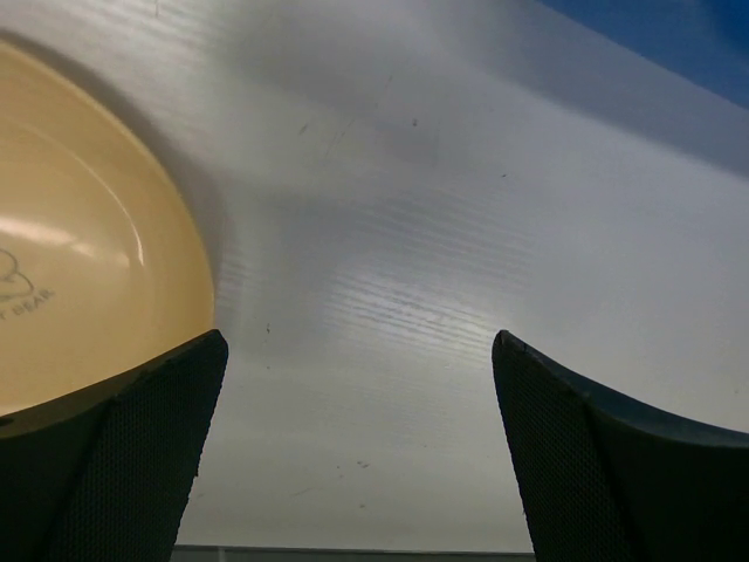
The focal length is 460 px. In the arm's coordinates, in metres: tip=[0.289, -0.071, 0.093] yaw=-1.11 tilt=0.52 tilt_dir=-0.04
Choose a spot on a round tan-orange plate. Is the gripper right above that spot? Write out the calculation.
Round tan-orange plate: at (108, 287)
Where the gripper would land: (317, 249)
Gap right in the image ≈ -0.095 m
Gap up in the image ≈ -0.010 m
Image right, in the arm's axes = (cos(yaw), sin(yaw)) = (cos(-1.11), sin(-1.11)) = (0.445, -0.896)
Image up, in the arm's axes = (-sin(yaw), cos(yaw)) = (0.896, 0.445)
Move = gap right × image right + gap up × image up = -0.095 × (0.445, -0.896) + (-0.010) × (0.896, 0.445) = (-0.051, 0.081) m
Target = tip + move = (0.289, -0.071) + (-0.051, 0.081) = (0.238, 0.010) m
Length of the move = √((-0.051)² + 0.081²) = 0.096 m
Lined up (within 0.02 m)? 0.096 ≥ 0.02, so no
